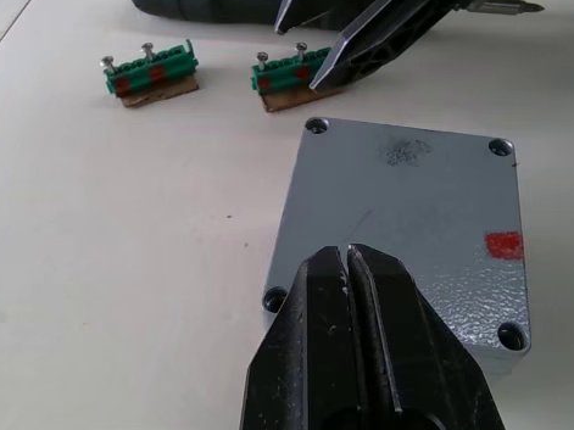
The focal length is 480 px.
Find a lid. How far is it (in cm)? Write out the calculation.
Location: (407, 219)
Opposite edges: (284, 208), (524, 264)
Apparent size = sqrt((524 - 284)^2 + (264 - 208)^2) = 246 px
Actual size: about 7.2 cm
Distance = focal length * actual size / apparent size = 480 * 7.2 / 246 = 14.0 cm
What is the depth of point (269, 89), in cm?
24.9
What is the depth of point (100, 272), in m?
0.201
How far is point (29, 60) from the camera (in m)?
0.282
